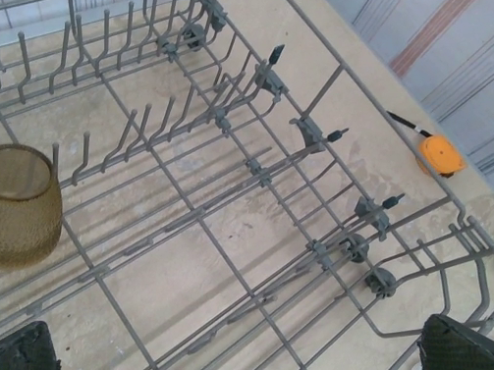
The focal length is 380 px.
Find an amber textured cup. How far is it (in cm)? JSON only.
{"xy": [11, 199], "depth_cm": 24.7}
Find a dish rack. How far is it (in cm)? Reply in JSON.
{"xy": [181, 34], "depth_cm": 47.1}
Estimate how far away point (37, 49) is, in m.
0.451
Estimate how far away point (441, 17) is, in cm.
57.7
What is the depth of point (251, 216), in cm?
43.7
